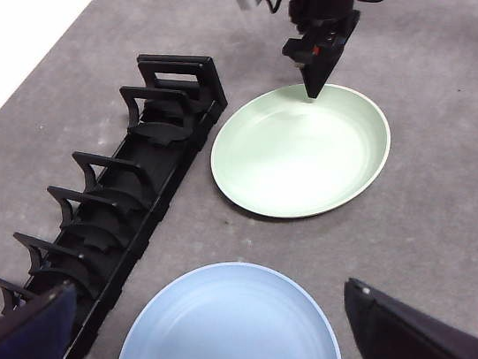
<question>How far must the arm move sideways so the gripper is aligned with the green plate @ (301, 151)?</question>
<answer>Just about 107 millimetres to the right.</answer>
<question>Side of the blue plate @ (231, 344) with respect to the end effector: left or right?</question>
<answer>Right, no doubt.</answer>
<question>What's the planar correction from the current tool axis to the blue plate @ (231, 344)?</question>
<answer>You'd move 19 millimetres to the right and 172 millimetres down.</answer>
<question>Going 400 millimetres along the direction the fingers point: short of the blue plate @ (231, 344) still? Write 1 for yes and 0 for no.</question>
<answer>0</answer>
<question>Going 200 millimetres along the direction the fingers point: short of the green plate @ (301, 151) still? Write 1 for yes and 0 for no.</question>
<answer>1</answer>
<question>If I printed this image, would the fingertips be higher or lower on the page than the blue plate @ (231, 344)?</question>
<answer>In the image, the fingertips appear higher than the blue plate @ (231, 344).</answer>
